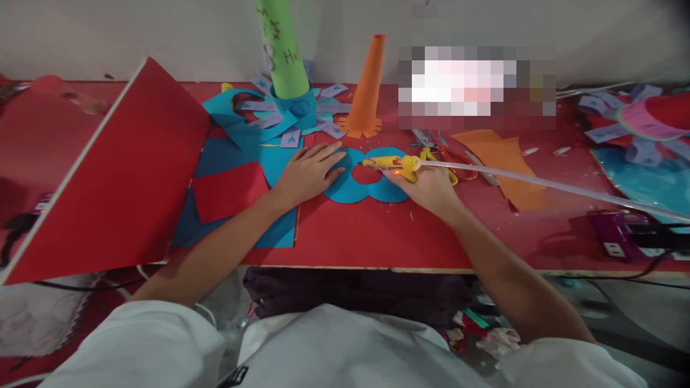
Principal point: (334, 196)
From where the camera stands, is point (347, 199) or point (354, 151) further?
point (354, 151)

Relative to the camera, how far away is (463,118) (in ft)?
1.918

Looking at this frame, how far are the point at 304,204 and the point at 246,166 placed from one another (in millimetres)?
166

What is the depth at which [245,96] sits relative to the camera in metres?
0.428

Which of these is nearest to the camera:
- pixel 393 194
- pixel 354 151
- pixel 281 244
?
pixel 281 244

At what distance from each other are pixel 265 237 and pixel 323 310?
21.0 cm

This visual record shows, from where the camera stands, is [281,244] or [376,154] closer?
[281,244]

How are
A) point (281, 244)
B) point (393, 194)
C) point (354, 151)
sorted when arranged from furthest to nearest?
point (354, 151)
point (393, 194)
point (281, 244)

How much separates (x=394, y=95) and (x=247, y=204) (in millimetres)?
467

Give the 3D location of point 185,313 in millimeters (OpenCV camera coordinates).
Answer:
(-191, 199, 219)

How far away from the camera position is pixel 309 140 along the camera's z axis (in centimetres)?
37.2

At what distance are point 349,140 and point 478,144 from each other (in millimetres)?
283

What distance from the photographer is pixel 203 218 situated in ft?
1.016

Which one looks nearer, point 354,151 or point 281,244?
point 281,244

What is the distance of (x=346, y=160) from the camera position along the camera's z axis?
0.346m

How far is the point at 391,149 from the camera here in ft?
1.185

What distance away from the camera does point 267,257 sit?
289 mm

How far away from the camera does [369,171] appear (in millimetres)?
342

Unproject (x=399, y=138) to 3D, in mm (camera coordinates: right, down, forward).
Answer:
(144, -168, 378)

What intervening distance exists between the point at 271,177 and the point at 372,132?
25.5cm

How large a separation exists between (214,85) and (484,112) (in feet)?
2.610

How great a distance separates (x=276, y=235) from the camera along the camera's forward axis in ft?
0.987

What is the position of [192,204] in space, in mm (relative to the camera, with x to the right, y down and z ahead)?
(-273, 21, 327)
